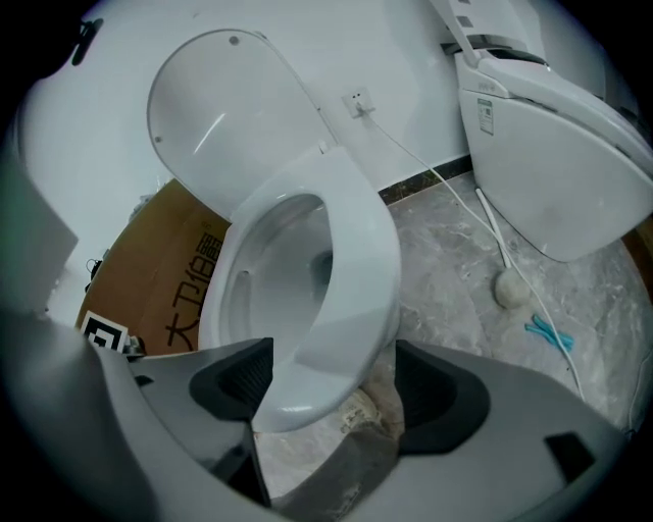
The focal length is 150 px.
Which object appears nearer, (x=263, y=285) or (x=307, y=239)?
(x=263, y=285)

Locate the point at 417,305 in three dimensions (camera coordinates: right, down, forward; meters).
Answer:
(0.271, 0.122, 0.422)

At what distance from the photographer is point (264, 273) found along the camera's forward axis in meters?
0.369

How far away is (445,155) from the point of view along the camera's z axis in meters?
0.477

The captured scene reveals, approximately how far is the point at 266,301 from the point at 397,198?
0.681 metres

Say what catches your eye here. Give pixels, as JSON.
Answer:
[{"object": "label", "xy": [485, 117]}]

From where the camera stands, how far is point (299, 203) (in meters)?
0.312

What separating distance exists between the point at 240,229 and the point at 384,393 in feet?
1.859

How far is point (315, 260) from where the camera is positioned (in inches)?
17.47

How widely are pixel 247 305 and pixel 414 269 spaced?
50.1cm

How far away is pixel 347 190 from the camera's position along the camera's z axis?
0.177 meters

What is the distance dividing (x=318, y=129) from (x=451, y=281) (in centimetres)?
52.5

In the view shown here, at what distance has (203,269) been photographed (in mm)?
363

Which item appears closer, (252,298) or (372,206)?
(372,206)

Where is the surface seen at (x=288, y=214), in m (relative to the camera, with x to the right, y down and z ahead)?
(-0.096, -0.121, 0.353)

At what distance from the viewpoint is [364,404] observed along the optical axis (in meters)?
0.331

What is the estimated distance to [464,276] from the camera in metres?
0.377

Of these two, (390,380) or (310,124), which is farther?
(390,380)
